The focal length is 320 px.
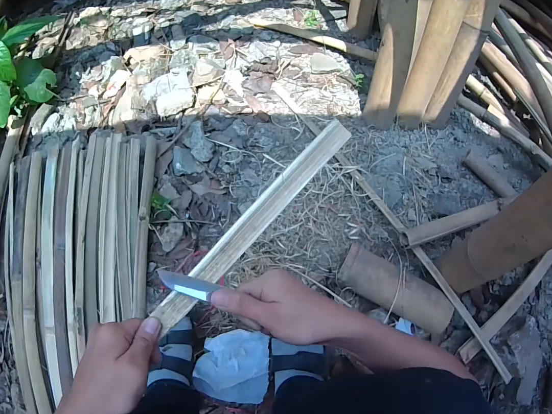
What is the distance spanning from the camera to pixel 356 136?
0.81m

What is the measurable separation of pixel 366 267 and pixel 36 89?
1052mm

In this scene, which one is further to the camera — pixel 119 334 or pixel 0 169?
pixel 0 169

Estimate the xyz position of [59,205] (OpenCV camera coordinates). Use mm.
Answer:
(-510, -13, 618)

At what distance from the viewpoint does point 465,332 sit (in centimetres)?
59.9

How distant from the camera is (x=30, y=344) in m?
0.47

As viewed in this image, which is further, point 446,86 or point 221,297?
point 446,86

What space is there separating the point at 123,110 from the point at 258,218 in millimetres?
782

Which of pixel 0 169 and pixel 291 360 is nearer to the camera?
pixel 291 360

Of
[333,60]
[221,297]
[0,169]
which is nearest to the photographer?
[221,297]

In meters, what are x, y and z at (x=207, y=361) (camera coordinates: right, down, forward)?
(-0.132, 0.304, 0.556)

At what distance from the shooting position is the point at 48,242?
580mm

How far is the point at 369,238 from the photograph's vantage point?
69.5cm

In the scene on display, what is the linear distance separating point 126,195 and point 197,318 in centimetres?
32.3

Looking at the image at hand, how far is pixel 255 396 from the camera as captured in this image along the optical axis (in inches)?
21.49

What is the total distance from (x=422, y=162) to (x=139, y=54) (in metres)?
0.99

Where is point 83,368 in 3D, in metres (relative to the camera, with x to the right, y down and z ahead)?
(-0.168, 0.141, 0.212)

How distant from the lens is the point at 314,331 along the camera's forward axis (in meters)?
0.27

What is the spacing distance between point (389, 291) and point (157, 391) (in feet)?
1.52

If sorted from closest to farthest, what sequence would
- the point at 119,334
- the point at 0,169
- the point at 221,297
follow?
the point at 119,334 < the point at 221,297 < the point at 0,169

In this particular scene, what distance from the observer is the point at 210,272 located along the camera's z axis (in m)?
0.28

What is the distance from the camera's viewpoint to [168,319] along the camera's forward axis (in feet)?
0.88

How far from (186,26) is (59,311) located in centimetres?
105.1
